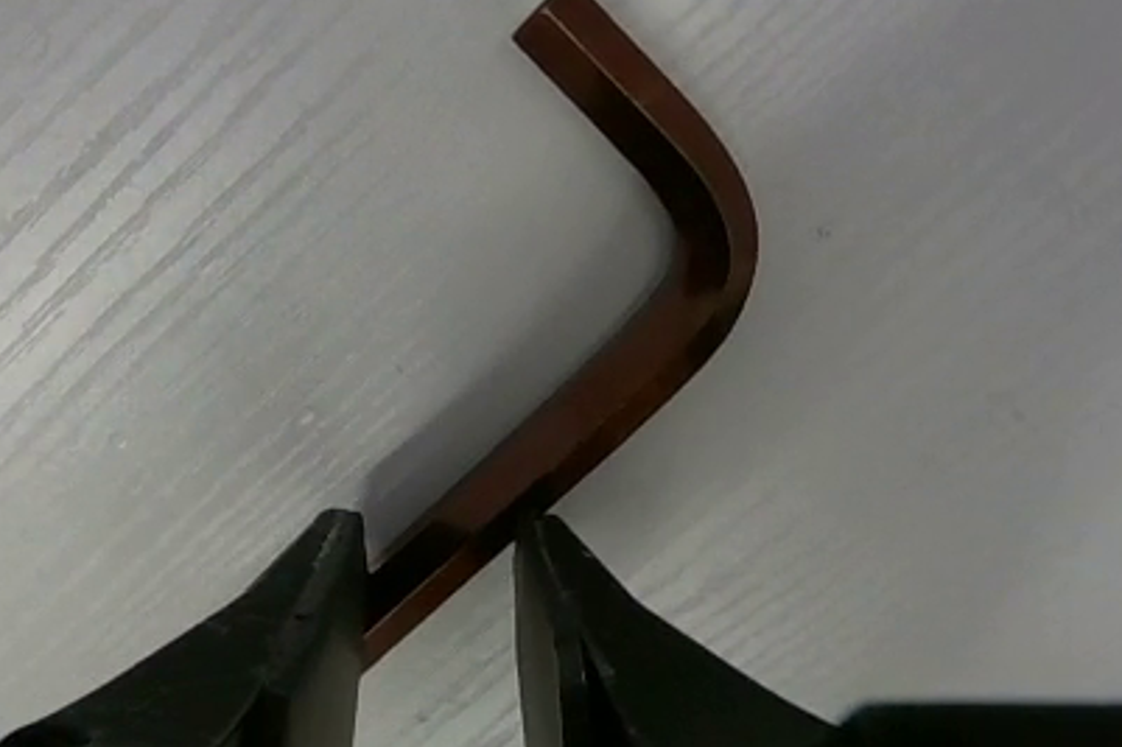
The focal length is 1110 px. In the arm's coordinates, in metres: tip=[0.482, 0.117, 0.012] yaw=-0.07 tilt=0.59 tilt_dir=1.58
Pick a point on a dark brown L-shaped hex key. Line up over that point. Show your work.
Dark brown L-shaped hex key: at (569, 37)
Where the gripper would land: (439, 530)
Gap right in the image ≈ 0.018 m
Gap up in the image ≈ 0.064 m
Image right, in the arm's axes = (cos(yaw), sin(yaw)) = (cos(-0.07), sin(-0.07)) = (0.998, -0.070)
Image up, in the arm's axes = (-sin(yaw), cos(yaw)) = (0.070, 0.998)
Move = gap right × image right + gap up × image up = 0.018 × (0.998, -0.070) + 0.064 × (0.070, 0.998) = (0.022, 0.063) m
New position = tip + move = (0.482, 0.117) + (0.022, 0.063) = (0.504, 0.180) m
Length of the move = √(0.022² + 0.063²) = 0.067 m
Already lined up (within 0.02 m)? 0.067 ≥ 0.02, so no
